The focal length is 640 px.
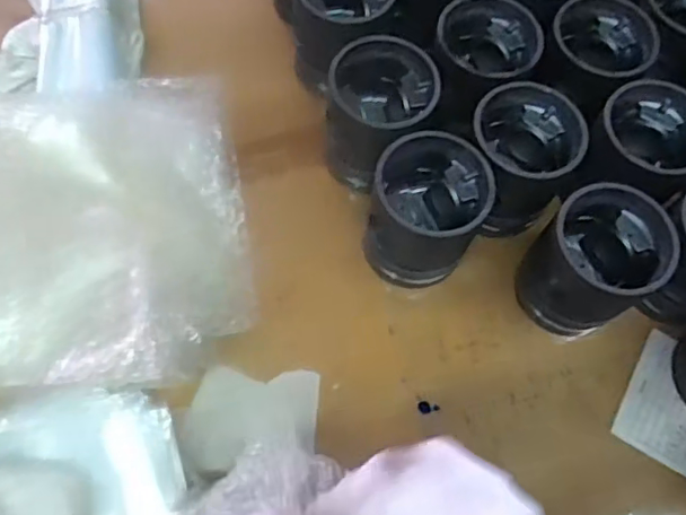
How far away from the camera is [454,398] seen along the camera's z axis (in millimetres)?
534

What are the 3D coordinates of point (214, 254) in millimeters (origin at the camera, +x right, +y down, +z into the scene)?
(-95, -2, 474)

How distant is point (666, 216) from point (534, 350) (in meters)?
0.15

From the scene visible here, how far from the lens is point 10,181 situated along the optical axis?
475 millimetres

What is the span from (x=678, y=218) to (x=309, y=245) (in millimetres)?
304

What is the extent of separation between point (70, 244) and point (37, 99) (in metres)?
0.12

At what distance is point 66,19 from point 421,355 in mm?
451

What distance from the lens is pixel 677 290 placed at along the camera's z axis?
513 millimetres

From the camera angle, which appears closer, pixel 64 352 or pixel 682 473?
pixel 64 352

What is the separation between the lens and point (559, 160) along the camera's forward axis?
1.808ft

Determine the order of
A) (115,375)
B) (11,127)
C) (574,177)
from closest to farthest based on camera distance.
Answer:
(115,375) < (11,127) < (574,177)

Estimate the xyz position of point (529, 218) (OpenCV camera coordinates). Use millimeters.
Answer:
(170, -35, 582)

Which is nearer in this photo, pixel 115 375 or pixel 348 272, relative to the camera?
pixel 115 375

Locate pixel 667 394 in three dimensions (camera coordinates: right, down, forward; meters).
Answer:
(0.280, 0.118, 0.552)

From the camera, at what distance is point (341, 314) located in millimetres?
557

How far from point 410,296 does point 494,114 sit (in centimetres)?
17.8

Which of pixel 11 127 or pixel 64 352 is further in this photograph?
pixel 11 127

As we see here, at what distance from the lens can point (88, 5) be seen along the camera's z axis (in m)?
0.60

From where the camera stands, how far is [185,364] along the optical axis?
441mm

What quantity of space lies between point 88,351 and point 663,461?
461mm

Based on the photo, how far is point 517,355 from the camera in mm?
553

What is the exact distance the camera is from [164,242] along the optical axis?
0.46 meters

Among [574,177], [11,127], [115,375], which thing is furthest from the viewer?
[574,177]
